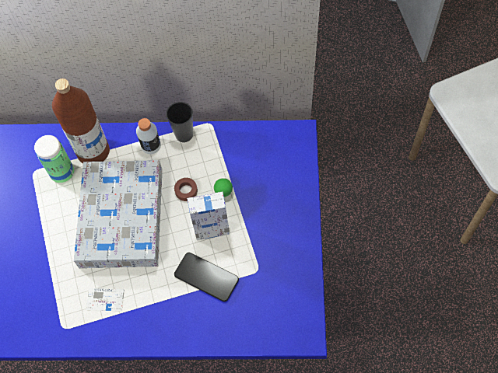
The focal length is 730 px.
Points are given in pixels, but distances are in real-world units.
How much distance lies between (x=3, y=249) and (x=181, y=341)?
0.508 metres

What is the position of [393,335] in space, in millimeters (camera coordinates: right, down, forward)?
(498, 514, 2523)

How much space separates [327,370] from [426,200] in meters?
0.743

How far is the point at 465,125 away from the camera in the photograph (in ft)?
7.712

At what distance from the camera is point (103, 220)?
1773mm

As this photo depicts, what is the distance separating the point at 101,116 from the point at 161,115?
0.197 metres

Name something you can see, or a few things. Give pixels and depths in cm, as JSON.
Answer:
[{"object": "card", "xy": [105, 299], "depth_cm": 174.1}, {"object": "jar", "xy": [54, 158], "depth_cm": 177.3}]

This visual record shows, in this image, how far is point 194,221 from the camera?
169.3 centimetres

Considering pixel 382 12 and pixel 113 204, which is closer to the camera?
pixel 113 204

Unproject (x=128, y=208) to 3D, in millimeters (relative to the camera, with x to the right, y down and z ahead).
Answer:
(-293, 54, 1785)

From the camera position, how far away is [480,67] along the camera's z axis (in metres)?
2.447

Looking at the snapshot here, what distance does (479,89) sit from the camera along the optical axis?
2.408m

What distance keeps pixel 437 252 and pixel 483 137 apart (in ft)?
1.685

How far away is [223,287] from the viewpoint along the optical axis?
1737 mm

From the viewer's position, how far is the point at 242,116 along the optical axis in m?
2.392

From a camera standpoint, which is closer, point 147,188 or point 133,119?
point 147,188

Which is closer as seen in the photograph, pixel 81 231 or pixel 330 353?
pixel 81 231

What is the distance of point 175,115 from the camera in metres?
1.887
